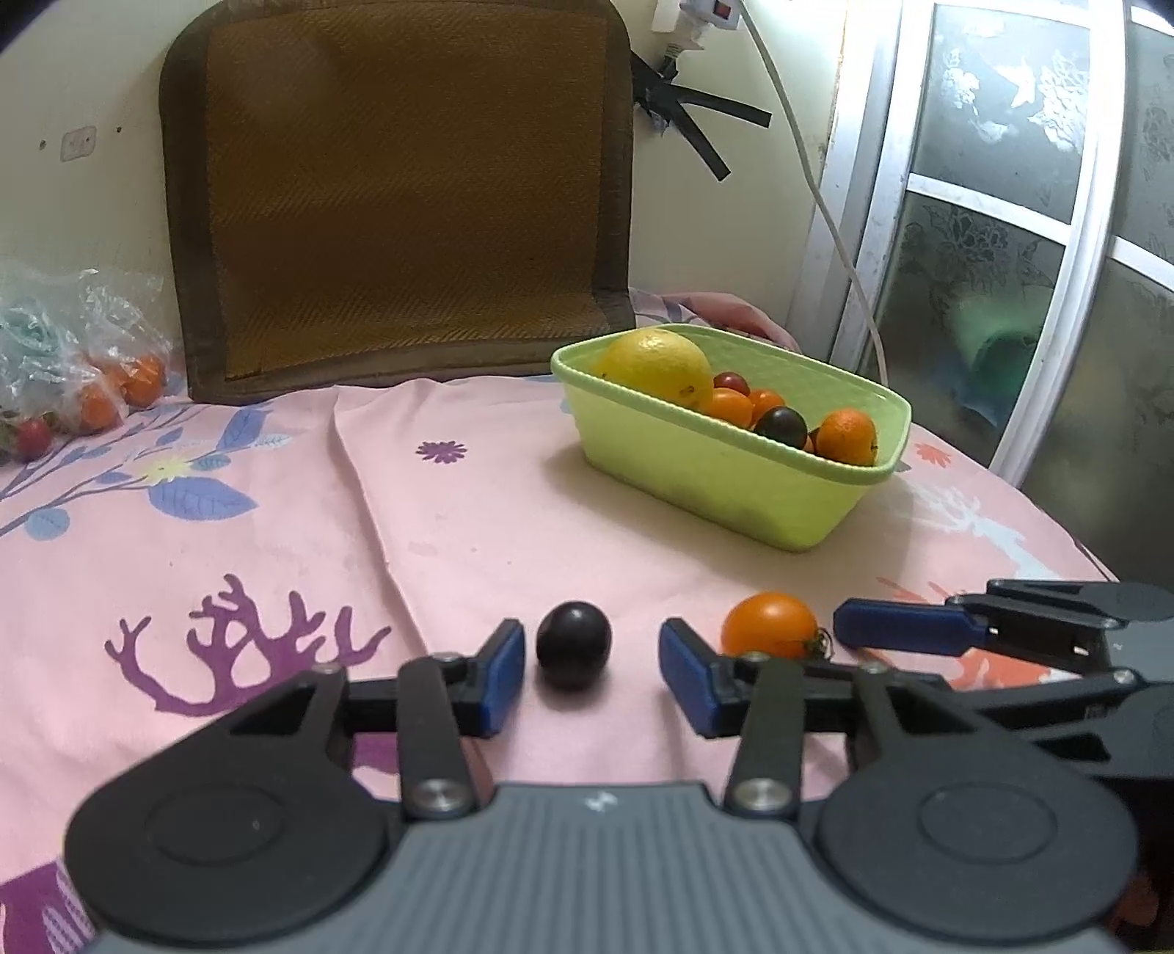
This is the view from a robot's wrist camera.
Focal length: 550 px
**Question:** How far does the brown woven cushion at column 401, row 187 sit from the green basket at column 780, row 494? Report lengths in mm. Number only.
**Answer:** 341

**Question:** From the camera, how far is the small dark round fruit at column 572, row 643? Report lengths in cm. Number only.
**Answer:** 14.9

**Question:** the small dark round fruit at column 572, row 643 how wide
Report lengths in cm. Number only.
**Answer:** 2.1

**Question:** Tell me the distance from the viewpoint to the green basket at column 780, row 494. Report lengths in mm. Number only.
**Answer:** 212

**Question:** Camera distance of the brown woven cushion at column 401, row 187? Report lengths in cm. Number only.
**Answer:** 33.6

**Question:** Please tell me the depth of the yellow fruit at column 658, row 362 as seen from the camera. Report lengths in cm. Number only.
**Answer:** 25.2

